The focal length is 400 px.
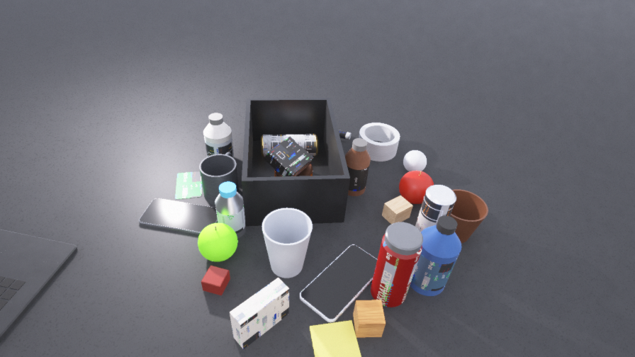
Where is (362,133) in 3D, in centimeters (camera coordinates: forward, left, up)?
(99.8, -11.1, 11.1)

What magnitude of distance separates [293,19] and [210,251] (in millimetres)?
1295

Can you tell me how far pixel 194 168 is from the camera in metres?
0.935

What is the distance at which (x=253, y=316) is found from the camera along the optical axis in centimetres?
58.5

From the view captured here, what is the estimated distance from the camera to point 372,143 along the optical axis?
3.175 feet

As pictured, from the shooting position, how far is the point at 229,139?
35.54 inches

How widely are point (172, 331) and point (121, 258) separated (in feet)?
0.613

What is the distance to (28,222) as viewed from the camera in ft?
2.579

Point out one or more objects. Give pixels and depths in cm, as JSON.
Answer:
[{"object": "ball", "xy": [414, 161], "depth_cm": 93.0}, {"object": "box", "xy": [288, 158], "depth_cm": 85.8}, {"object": "cup", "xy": [287, 232], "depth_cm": 73.3}, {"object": "bottle", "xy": [358, 166], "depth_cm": 83.9}]

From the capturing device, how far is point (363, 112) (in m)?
1.165

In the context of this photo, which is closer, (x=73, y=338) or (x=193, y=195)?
(x=73, y=338)

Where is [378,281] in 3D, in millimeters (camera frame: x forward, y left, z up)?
(659, -99, -168)

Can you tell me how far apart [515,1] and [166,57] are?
5.800ft

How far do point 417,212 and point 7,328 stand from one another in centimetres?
74.6

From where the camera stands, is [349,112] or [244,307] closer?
[244,307]

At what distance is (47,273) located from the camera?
27.01 inches

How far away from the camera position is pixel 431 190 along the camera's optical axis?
0.717 meters
